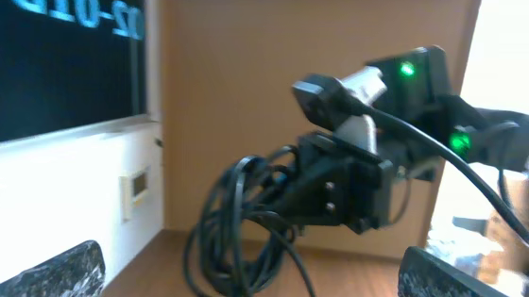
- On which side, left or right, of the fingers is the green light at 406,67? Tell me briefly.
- Right for the green light at 406,67.
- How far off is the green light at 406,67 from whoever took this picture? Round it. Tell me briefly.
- About 11 inches from the camera.
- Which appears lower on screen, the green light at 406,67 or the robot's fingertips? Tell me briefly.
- The robot's fingertips are lower in the photo.
